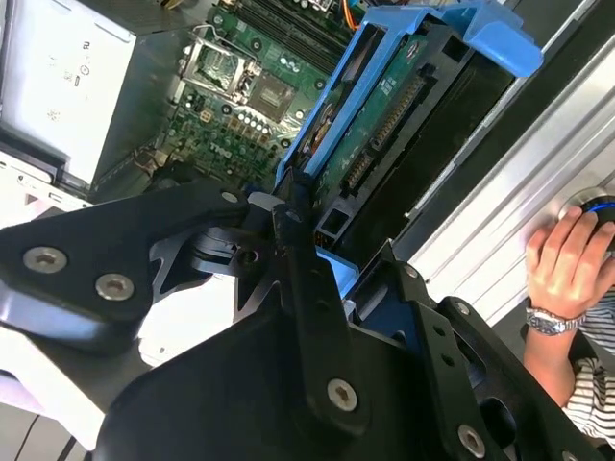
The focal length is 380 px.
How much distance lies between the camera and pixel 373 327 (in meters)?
0.119

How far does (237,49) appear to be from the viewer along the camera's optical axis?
385 millimetres

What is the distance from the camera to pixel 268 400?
6.7 cm

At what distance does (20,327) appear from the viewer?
6.3cm

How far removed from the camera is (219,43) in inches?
14.77

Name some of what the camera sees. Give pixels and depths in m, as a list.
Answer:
- disk (384, 105): 0.124 m

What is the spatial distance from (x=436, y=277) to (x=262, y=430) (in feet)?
1.711

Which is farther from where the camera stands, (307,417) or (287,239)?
(287,239)

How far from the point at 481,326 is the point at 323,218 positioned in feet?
0.202

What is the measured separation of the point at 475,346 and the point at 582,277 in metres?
0.435

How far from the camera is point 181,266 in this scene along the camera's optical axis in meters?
0.105

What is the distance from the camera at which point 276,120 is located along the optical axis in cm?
42.2

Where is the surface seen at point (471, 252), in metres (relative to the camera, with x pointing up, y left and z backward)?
(-0.033, -0.226, -0.518)

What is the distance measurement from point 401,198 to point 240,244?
0.188 feet

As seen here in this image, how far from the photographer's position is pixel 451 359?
8.8 centimetres

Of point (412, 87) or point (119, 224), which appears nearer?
point (119, 224)

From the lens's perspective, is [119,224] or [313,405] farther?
[119,224]

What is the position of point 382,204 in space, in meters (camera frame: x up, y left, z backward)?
(0.008, -0.027, -0.133)
